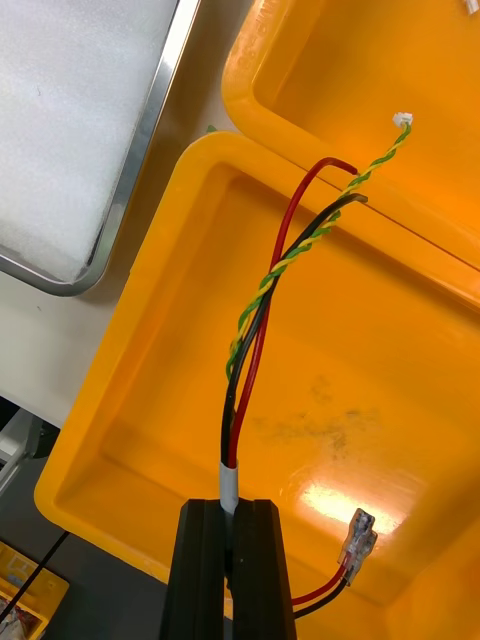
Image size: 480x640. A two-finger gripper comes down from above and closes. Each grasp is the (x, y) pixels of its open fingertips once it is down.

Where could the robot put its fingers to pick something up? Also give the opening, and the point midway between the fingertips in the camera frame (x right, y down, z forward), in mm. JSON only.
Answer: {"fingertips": [[318, 133], [330, 203]], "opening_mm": 31, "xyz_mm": [42, -68, 178]}

